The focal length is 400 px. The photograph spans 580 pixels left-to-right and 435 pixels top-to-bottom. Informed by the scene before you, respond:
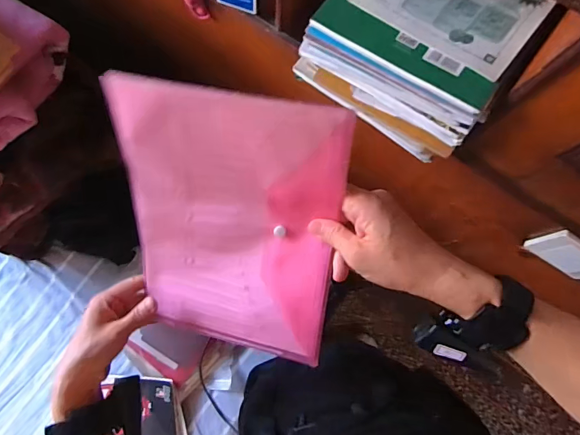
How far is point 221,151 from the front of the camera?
1.183ft

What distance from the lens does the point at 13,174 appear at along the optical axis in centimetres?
77.6

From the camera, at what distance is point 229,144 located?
350mm

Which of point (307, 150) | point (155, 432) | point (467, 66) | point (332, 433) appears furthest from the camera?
point (155, 432)

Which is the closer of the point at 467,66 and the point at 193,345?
the point at 467,66

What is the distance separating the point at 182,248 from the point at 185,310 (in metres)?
0.085

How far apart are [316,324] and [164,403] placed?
2.008ft

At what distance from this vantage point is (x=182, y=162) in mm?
383

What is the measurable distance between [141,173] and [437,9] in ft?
1.226

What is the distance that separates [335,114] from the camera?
296 mm

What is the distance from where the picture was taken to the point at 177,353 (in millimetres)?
886

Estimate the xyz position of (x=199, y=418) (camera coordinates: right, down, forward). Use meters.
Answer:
(-0.212, 0.463, 0.897)

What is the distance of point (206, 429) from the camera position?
89.9 cm

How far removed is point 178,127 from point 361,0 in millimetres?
274

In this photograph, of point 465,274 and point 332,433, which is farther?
point 332,433

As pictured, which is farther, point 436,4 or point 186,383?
point 186,383

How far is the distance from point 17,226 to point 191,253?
2.145ft

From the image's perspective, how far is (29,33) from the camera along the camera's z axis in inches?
26.28

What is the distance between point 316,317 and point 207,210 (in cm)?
16.5

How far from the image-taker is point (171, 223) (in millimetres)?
435

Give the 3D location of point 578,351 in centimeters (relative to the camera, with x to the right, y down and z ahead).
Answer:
(20.9, 9.9, 32.5)

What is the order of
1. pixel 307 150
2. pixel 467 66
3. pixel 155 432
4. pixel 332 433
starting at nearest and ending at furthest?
pixel 307 150 < pixel 332 433 < pixel 467 66 < pixel 155 432

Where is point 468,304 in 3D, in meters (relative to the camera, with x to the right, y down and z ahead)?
(0.142, 0.070, 0.344)
